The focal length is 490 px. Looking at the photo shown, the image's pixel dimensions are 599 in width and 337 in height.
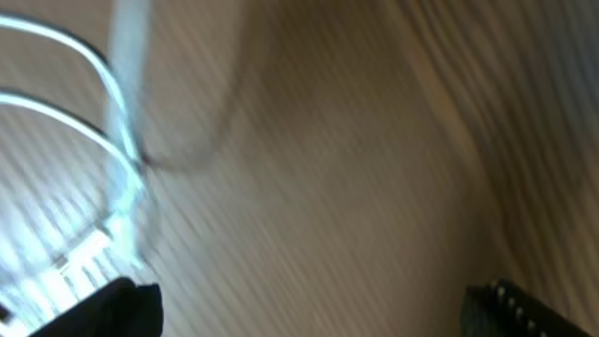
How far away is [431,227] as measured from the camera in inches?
8.89

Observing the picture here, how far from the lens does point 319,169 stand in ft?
0.693

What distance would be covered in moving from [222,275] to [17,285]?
0.082 meters

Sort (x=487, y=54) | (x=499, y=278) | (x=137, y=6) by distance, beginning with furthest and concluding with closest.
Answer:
(x=499, y=278), (x=487, y=54), (x=137, y=6)

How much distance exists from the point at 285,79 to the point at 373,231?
0.079 metres

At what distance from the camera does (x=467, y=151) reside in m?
0.221

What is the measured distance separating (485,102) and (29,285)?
0.210 metres

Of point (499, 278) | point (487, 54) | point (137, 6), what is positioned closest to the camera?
point (137, 6)

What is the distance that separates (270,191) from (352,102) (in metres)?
0.052

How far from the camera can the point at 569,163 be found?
0.761 ft

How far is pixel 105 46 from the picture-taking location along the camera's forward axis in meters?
0.187

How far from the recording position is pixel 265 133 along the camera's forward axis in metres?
0.205

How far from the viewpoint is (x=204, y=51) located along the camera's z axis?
0.636 feet

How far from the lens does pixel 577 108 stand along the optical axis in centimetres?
22.7

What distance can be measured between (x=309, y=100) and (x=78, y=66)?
0.092 metres

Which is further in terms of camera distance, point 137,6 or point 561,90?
point 561,90

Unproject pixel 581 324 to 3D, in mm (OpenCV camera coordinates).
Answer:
(147, 81, 251)

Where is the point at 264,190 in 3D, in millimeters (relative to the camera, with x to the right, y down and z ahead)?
(-15, 9, 209)

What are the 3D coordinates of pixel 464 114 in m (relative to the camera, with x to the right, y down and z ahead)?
(0.075, -0.025, 0.218)

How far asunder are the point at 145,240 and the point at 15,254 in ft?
0.164

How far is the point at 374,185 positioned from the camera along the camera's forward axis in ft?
0.713

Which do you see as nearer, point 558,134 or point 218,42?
point 218,42

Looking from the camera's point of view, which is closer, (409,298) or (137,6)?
(137,6)
